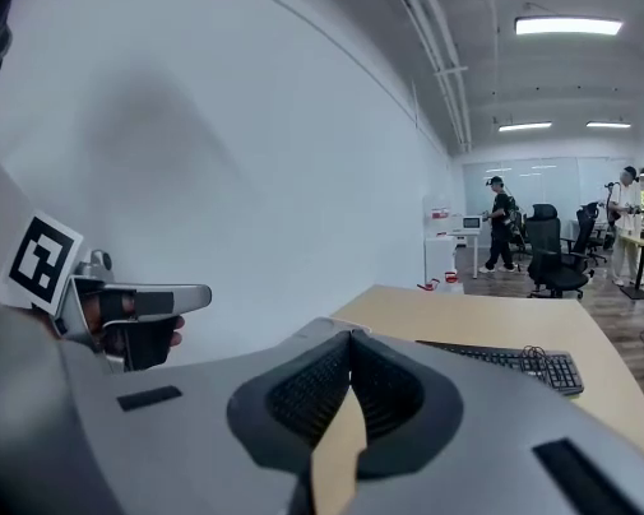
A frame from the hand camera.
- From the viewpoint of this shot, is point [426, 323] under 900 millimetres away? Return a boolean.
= True
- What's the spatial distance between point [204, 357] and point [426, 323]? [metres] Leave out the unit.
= 0.680
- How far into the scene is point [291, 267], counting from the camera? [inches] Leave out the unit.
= 25.4
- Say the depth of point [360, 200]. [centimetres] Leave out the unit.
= 92.1
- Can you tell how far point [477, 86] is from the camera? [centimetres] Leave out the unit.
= 211.4
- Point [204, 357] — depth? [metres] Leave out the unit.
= 0.445
